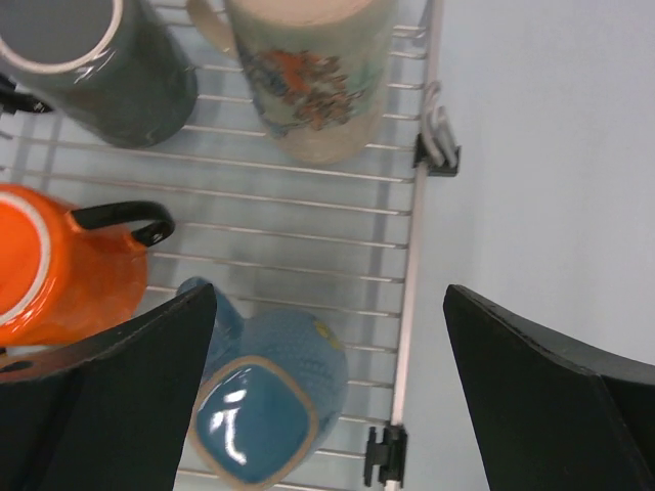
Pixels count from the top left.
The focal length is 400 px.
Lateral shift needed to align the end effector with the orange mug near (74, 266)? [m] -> left by 0.128
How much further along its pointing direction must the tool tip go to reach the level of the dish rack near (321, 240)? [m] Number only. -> 0.122
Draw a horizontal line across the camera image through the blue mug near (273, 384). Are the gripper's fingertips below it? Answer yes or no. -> no
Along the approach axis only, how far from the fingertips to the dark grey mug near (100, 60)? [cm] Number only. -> 11.9
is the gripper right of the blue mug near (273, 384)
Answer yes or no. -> yes
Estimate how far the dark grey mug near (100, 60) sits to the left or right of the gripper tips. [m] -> left by 0.116
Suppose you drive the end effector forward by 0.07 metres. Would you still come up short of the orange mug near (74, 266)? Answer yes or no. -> no
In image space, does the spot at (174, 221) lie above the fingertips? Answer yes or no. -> yes
